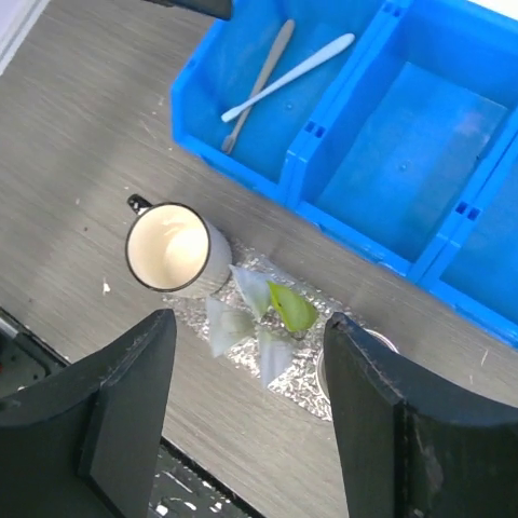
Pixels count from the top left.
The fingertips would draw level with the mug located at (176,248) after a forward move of 24.9 cm.
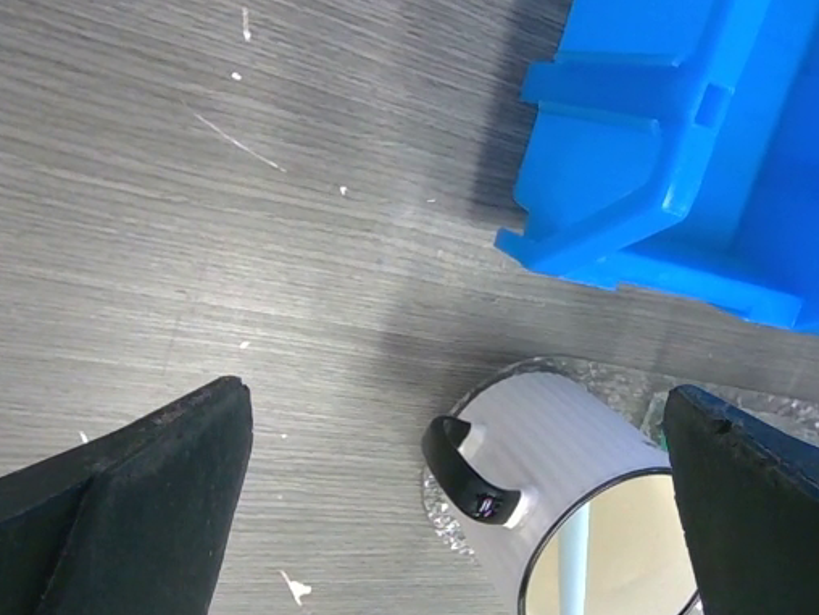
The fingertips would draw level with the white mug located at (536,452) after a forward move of 4.6 cm.
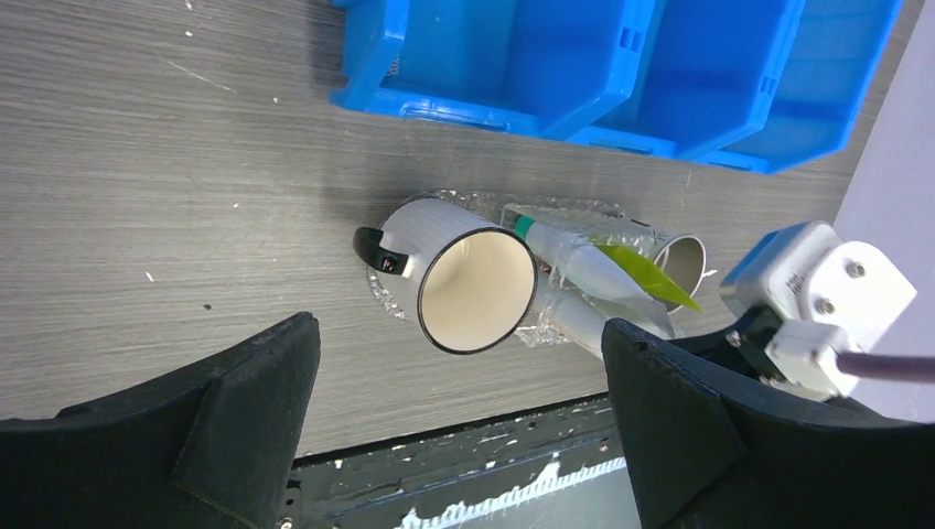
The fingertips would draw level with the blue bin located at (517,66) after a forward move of 26.4 cm.
